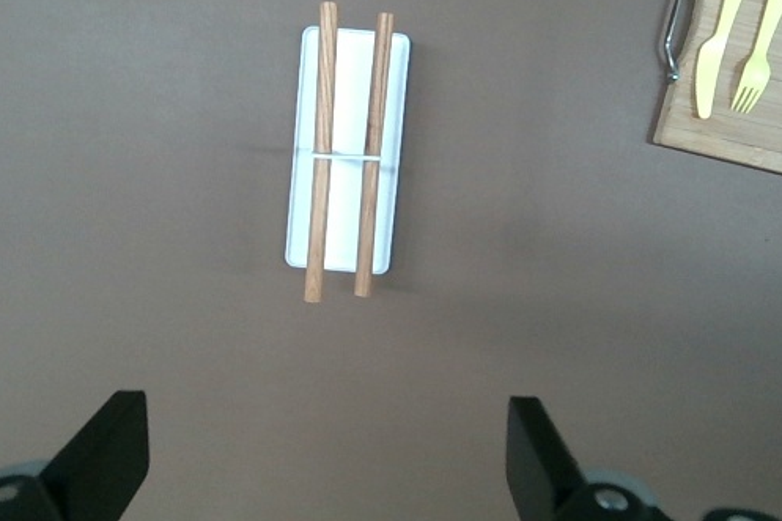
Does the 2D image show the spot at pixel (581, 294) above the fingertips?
Yes

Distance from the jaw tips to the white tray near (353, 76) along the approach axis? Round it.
Roughly 41 centimeters

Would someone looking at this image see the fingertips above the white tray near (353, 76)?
No

